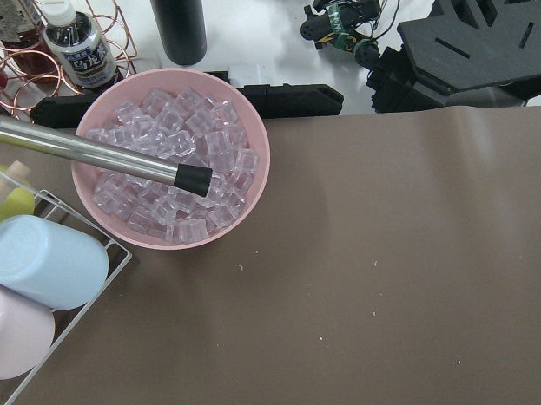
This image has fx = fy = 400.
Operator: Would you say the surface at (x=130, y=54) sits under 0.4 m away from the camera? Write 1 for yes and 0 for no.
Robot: 0
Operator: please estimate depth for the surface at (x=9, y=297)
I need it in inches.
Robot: 12.5 in
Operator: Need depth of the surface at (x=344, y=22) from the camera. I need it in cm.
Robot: 60.3 cm
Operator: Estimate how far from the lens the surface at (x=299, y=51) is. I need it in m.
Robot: 0.685 m
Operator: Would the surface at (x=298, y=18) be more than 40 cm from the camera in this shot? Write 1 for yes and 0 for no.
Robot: 1
